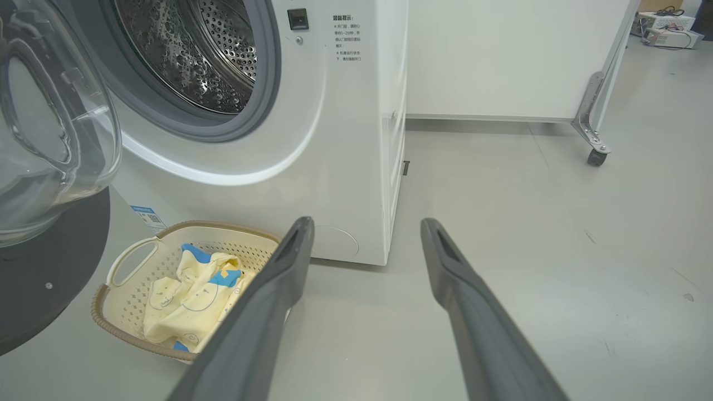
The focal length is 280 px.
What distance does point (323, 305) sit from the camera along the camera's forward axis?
51.0cm

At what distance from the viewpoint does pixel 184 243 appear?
0.503 meters

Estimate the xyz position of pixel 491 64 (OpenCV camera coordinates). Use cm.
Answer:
(39.2, -39.0, 79.9)

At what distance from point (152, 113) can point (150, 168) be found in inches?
4.42

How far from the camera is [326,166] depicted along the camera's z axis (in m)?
0.390

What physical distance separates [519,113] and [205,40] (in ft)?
2.904

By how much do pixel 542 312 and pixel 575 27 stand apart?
2.383 ft

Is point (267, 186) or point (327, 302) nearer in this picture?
point (267, 186)

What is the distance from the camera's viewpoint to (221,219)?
52.6cm

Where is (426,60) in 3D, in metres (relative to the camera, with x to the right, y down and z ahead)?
(0.211, -0.415, 0.826)

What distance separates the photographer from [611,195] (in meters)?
0.678

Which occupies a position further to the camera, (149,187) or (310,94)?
(149,187)

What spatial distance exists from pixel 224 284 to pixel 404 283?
1.053 ft

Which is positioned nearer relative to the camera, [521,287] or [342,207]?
[342,207]

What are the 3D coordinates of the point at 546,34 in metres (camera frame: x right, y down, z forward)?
(0.507, -0.440, 0.721)

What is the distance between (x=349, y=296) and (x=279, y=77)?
38.8 centimetres

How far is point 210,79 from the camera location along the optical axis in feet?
1.889

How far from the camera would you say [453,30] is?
2.493ft

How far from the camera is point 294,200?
450 mm

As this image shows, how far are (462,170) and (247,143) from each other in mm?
606

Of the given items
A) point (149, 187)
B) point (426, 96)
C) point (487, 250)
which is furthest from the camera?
point (426, 96)

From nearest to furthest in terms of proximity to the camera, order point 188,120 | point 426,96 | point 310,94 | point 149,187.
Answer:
point 310,94 < point 188,120 < point 149,187 < point 426,96

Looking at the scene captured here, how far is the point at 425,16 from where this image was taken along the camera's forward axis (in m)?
0.752
